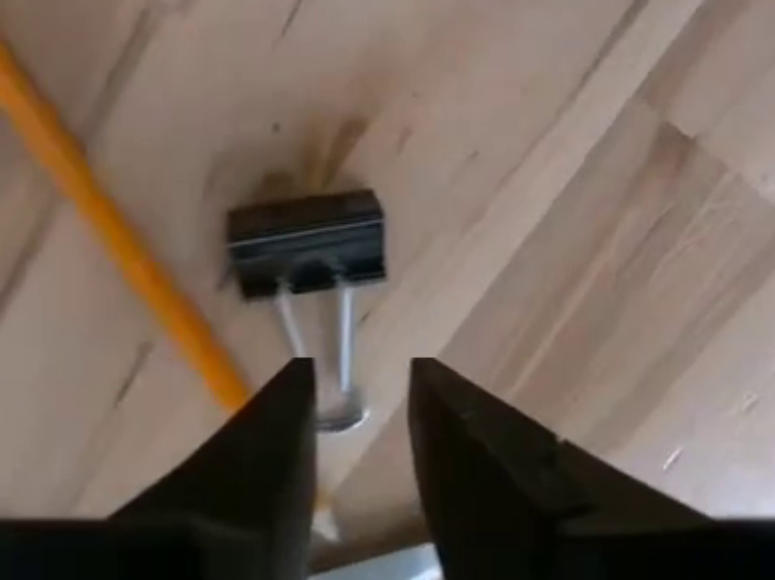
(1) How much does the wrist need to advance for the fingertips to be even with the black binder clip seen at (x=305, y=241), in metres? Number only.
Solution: 0.036
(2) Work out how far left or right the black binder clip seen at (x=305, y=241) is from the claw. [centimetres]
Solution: 1.2 to the left
